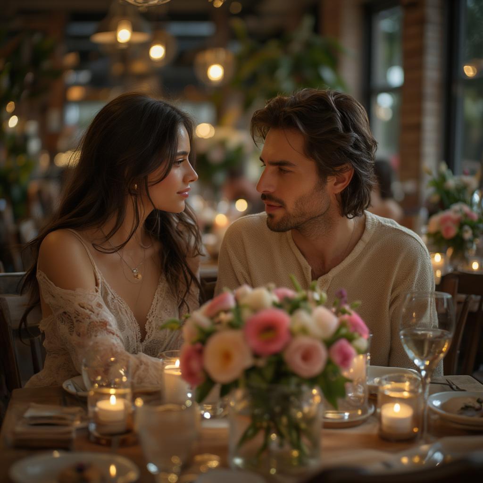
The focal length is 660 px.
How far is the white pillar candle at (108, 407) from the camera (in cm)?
129.5
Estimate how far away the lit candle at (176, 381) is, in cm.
135.8
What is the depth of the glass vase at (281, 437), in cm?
111.7
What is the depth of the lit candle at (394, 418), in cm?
132.0
